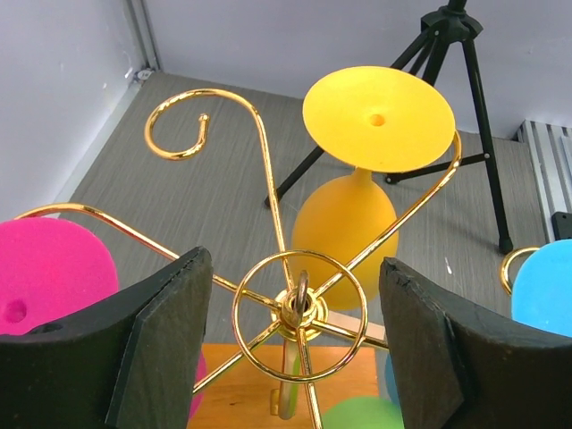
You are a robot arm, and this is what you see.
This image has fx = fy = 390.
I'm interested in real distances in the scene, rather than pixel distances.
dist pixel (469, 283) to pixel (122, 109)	623 millimetres
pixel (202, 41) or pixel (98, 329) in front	Pixel (98, 329)
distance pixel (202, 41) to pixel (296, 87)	189 millimetres
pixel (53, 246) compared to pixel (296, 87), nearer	Pixel (53, 246)
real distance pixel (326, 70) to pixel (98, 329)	702 millimetres
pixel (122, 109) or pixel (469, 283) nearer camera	Pixel (469, 283)
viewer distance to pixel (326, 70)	704 millimetres
